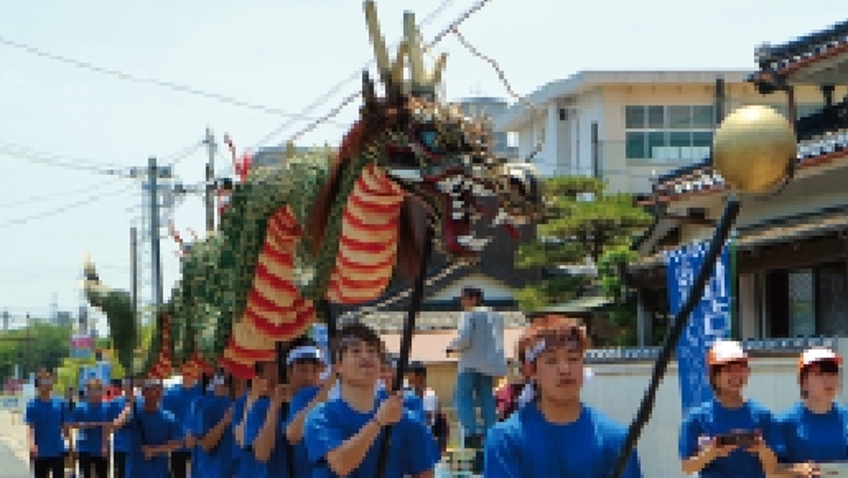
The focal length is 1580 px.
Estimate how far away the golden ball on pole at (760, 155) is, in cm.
457.4
